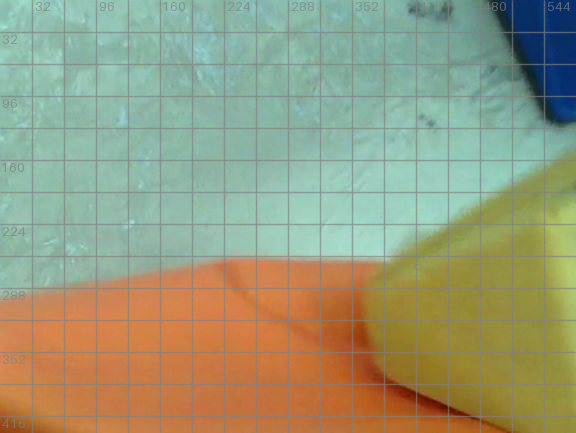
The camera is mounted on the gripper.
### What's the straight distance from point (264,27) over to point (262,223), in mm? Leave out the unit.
109

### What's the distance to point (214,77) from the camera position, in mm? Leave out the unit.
316

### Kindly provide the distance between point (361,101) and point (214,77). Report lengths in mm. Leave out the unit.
76

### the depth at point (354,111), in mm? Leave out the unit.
334

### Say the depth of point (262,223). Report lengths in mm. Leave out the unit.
295

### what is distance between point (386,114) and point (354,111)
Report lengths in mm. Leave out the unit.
17

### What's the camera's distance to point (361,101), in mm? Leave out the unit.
338

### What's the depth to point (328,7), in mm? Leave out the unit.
355

